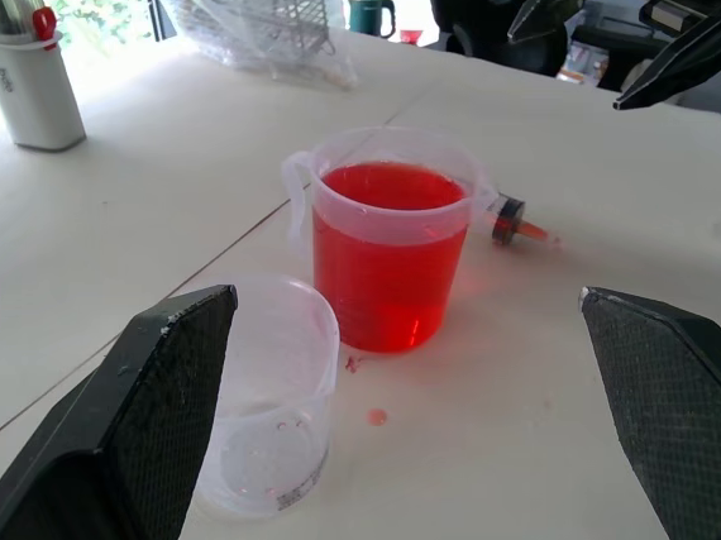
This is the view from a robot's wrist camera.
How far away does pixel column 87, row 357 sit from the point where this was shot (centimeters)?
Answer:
Its depth is about 27.8 cm.
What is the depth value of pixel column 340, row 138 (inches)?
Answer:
Depth: 11.3 in.
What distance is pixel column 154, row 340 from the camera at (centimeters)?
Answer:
Depth: 7.0 cm.
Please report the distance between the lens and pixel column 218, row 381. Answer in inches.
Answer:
I'd say 3.6 in.
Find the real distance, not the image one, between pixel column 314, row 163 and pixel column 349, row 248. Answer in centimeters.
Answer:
Roughly 5.5 cm.
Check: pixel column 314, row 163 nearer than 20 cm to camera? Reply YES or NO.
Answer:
NO
